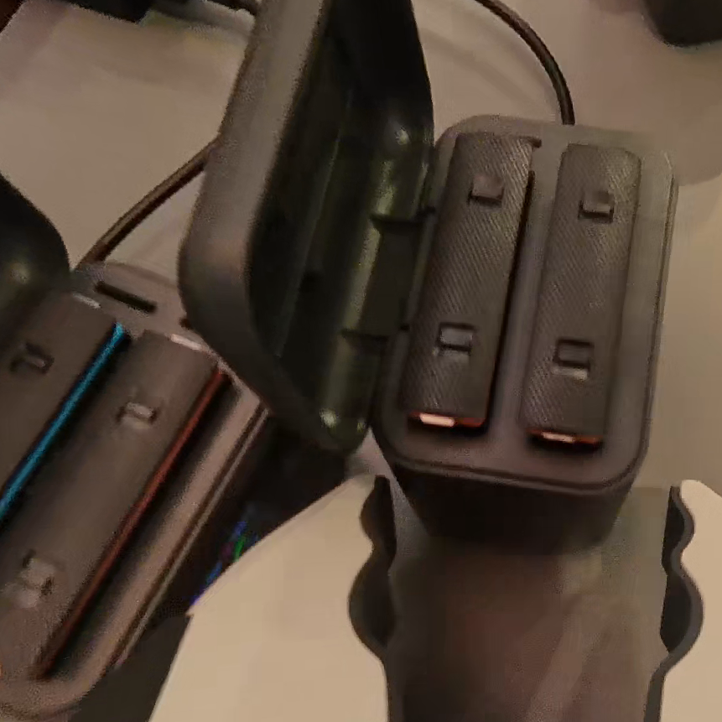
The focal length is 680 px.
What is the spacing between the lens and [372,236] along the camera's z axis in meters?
0.137

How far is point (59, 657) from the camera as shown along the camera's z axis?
0.110 metres

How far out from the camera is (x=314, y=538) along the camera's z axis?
10.6cm

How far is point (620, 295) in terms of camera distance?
0.379 feet

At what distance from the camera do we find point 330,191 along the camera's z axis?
12.5 cm

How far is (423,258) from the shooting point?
13.2 centimetres

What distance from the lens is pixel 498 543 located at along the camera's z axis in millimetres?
146

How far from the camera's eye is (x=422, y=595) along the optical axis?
0.150m
